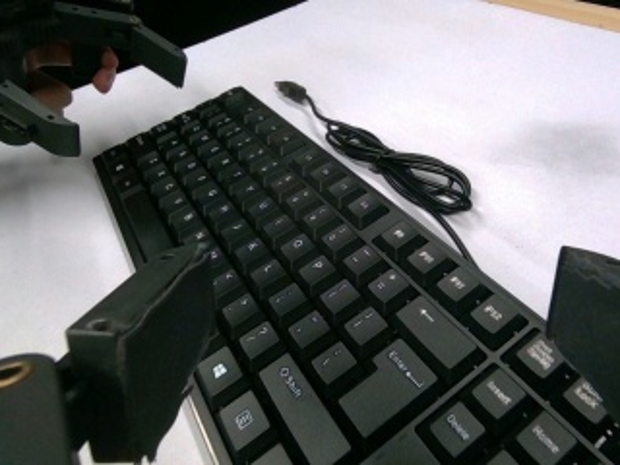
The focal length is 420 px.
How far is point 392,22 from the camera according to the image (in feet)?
1.42

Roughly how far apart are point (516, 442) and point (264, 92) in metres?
0.33

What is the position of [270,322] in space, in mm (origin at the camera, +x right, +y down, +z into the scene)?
(-17, 40, 190)

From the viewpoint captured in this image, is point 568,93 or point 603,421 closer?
point 603,421

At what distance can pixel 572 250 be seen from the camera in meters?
0.08

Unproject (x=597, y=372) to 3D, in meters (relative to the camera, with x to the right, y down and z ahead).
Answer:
(0.055, 0.027, 0.076)

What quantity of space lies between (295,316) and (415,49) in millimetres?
297

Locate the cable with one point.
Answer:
[403, 169]

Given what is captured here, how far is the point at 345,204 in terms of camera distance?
0.734 feet

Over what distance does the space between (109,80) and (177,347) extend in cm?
28.1

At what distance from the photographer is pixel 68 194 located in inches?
12.79

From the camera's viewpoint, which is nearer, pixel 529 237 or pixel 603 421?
pixel 603 421

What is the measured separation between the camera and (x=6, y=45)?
0.807ft

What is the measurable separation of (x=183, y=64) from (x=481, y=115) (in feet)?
0.69

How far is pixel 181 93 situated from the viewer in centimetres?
41.2

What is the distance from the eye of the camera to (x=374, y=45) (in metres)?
0.40

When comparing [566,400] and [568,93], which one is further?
[568,93]

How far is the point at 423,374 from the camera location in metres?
0.15
